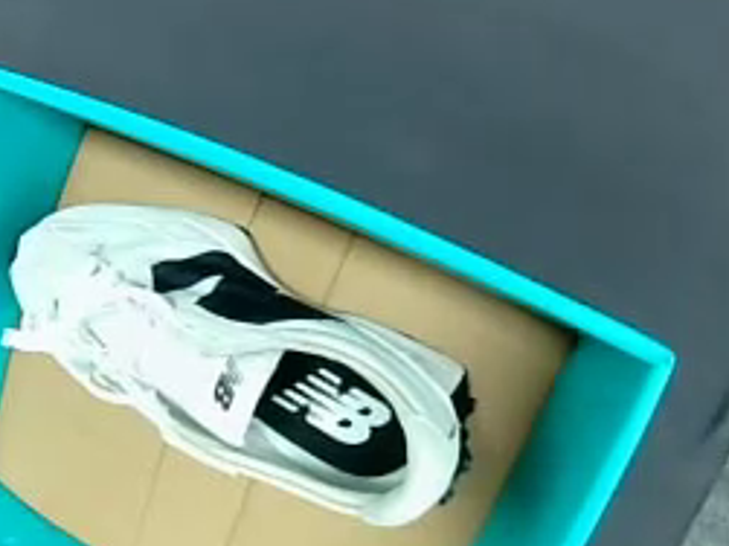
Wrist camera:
Q: closer one? the shoe located at (158, 306) / the shoebox located at (21, 498)
A: Closer: the shoe
Q: Would a 200 millimetres slot accommodate the shoe located at (158, 306) widthwise? (yes/no)
A: Yes
